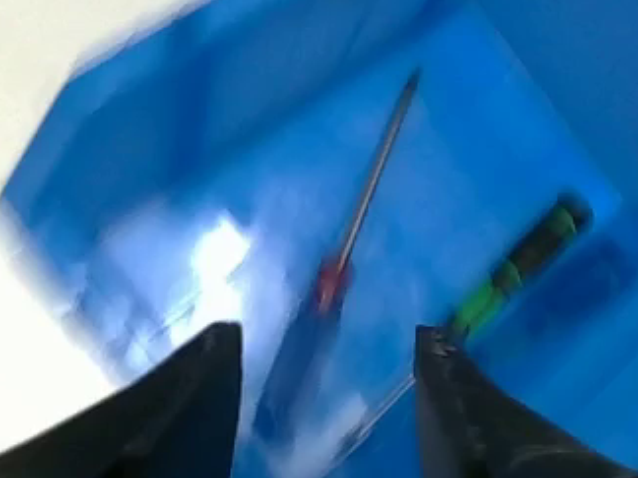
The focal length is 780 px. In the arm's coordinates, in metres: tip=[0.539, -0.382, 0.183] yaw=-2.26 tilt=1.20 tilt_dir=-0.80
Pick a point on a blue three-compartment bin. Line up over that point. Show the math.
Blue three-compartment bin: at (195, 150)
Where the gripper would land: (226, 413)
Error right in the picture ≈ -0.020 m
Error up in the picture ≈ 0.091 m
Picture right, in the arm's axes = (cos(yaw), sin(yaw)) = (cos(-2.26), sin(-2.26)) = (-0.636, -0.772)
Picture up, in the arm's axes = (-sin(yaw), cos(yaw)) = (0.772, -0.636)
Move = error right × picture right + error up × picture up = -0.020 × (-0.636, -0.772) + 0.091 × (0.772, -0.636) = (0.083, -0.042) m
Goal = tip + move = (0.539, -0.382) + (0.083, -0.042) = (0.622, -0.424) m
Distance to move = √(0.083² + (-0.042)²) = 0.093 m
Lined up before the move (within 0.02 m)? 0.093 ≥ 0.02, so no
